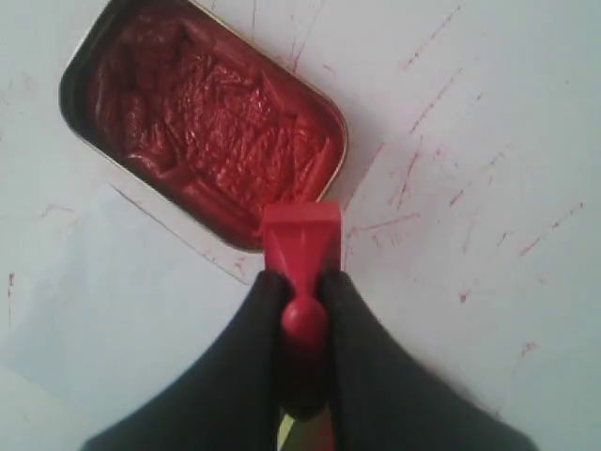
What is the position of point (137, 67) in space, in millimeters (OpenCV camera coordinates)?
(-77, -66, 222)

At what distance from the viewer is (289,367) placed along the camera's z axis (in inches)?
4.05

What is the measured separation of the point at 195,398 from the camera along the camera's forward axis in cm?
7.3

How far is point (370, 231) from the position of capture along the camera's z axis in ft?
0.752

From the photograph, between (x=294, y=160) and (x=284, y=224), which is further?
(x=294, y=160)

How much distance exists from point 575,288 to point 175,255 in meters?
0.197

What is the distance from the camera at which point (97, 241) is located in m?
0.240

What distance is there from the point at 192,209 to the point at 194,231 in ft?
0.056

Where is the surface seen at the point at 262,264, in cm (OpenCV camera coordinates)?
(-1.9, 3.0, 23.3)

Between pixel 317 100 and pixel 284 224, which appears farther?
pixel 317 100

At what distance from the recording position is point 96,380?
24.2 cm

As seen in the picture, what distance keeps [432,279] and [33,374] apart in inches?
8.34

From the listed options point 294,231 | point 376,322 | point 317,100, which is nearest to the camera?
point 376,322

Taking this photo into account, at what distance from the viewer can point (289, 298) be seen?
111 mm

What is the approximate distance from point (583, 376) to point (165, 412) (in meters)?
0.228

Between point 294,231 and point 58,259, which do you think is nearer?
point 294,231

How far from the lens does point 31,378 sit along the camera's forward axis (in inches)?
9.64

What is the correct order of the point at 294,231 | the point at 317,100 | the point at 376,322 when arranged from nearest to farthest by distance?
the point at 376,322 → the point at 294,231 → the point at 317,100

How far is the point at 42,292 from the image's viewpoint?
0.243m

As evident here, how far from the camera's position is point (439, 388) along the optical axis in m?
0.070

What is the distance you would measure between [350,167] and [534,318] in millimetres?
115

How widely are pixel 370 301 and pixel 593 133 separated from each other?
132 mm

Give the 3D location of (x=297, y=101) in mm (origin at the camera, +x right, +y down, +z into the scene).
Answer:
(-1, -49, 217)
